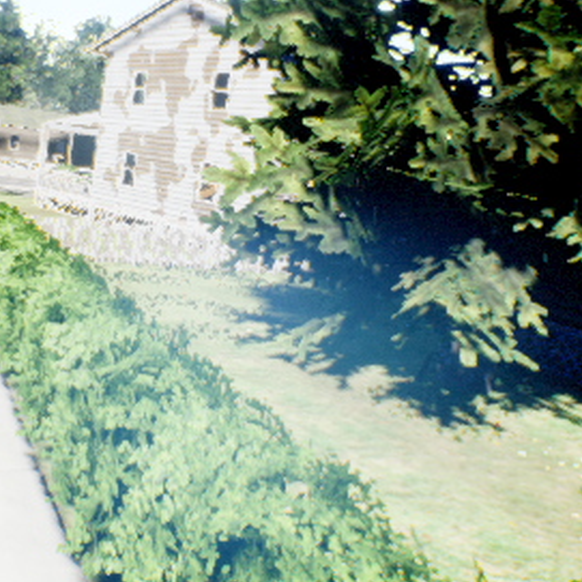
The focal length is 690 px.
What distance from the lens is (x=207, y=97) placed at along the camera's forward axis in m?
25.8

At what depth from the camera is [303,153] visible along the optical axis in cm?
1143

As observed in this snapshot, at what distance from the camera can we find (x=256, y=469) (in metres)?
4.28

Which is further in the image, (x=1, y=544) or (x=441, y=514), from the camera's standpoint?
(x=441, y=514)

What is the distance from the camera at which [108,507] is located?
216 inches

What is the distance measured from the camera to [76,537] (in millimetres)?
6143

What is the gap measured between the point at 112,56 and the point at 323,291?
15753mm

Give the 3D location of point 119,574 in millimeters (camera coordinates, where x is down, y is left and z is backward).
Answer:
(2347, 1492, -5986)

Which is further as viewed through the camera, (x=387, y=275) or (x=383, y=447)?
(x=387, y=275)

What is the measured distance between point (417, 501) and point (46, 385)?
4.43 m

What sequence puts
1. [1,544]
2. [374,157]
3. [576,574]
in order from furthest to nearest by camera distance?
[374,157], [576,574], [1,544]

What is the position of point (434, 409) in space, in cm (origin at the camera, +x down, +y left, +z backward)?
(182, -220, -1221)

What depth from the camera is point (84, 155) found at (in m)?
72.0

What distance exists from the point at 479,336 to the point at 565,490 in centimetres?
403

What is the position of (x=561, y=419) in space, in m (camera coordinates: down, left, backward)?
(2.02, -4.35, -12.96)

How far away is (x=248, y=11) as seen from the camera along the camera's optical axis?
1020 centimetres

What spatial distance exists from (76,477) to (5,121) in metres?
68.7

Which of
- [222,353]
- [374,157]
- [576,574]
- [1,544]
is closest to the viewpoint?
[1,544]

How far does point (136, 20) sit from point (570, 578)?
26.1 meters

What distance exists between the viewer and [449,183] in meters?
10.2

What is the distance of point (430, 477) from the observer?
938cm

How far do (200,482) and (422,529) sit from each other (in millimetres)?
4562

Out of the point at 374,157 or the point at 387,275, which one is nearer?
the point at 374,157
